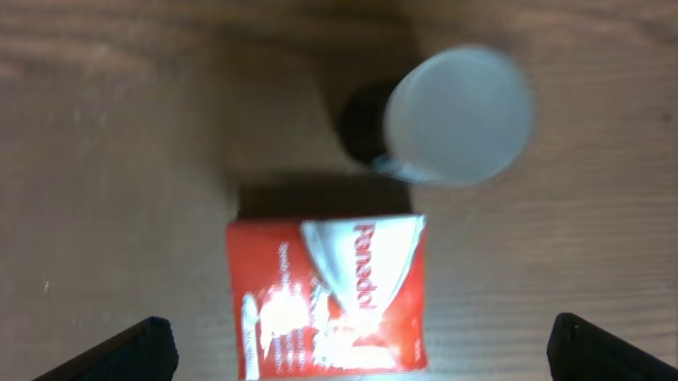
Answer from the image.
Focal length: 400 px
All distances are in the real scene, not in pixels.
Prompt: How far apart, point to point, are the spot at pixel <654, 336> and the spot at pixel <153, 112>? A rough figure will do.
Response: 0.29 m

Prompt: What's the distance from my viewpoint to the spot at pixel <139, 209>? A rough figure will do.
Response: 0.19 m

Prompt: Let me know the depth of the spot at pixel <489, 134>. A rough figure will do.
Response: 0.09 m

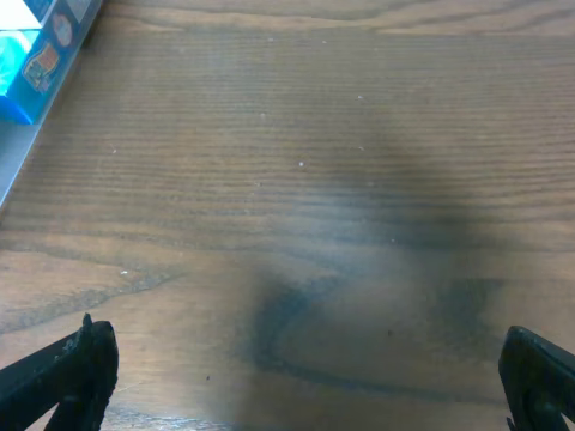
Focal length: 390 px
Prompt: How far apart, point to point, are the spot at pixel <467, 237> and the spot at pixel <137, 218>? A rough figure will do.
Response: 0.17 m

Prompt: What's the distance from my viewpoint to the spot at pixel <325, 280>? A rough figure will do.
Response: 0.19 m

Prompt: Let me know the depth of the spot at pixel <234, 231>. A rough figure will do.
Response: 0.20 m

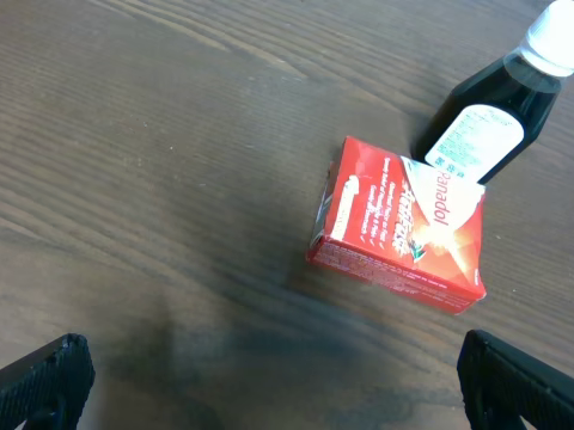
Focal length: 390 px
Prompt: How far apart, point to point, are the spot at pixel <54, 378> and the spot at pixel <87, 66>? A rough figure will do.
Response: 0.23 m

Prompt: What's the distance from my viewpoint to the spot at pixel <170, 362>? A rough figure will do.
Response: 0.17 m

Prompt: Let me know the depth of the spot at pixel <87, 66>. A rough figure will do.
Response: 0.25 m

